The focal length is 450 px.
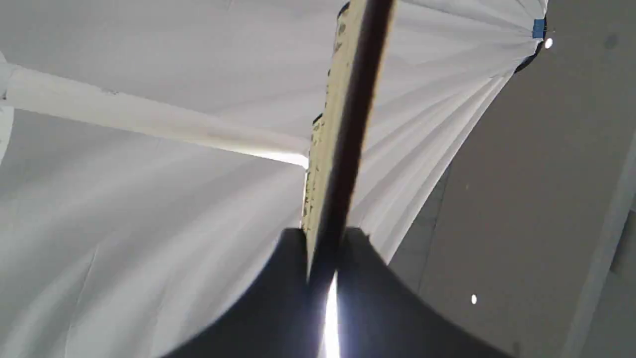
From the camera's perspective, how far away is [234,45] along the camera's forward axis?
120.0 cm

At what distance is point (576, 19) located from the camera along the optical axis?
2.99 m

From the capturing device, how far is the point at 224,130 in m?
0.38

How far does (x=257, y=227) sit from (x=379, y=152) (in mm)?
430

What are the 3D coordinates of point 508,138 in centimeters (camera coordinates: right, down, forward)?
(148.0, -10.9, 340.6)

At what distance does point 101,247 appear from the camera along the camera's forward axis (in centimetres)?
125.3

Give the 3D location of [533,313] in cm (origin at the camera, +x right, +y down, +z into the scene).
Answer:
(155.9, 113.1, 319.0)

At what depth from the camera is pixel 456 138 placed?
4.479ft

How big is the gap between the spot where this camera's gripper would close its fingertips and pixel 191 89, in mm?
1143

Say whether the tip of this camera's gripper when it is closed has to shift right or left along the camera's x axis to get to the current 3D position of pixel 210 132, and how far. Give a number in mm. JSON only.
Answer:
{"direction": "left", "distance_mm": 88}

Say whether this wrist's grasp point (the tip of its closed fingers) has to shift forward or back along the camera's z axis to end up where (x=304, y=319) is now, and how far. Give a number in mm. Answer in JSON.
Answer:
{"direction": "back", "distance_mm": 49}

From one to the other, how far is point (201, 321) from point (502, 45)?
126.2 centimetres

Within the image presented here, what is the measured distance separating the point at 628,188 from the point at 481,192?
3.507ft

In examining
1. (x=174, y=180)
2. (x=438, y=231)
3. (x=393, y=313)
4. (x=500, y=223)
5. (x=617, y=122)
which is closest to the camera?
(x=393, y=313)

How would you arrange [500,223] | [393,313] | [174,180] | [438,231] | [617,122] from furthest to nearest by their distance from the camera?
[438,231] → [500,223] → [617,122] → [174,180] → [393,313]

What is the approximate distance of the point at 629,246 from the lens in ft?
8.88

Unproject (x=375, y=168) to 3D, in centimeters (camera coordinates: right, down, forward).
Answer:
(18.7, 4.6, 133.4)

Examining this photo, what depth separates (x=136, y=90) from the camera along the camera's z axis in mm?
1167

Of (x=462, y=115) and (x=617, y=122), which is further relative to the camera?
(x=617, y=122)

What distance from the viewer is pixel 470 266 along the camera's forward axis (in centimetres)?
369.1

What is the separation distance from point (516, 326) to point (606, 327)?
634 mm

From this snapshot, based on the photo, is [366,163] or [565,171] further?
[565,171]

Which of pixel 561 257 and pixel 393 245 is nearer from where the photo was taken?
pixel 393 245

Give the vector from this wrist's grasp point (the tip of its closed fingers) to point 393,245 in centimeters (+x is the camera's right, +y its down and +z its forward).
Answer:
(25.2, 26.2, 128.2)

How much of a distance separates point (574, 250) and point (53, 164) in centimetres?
304.5

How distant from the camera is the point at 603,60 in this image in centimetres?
284.1

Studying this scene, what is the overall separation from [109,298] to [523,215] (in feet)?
9.52
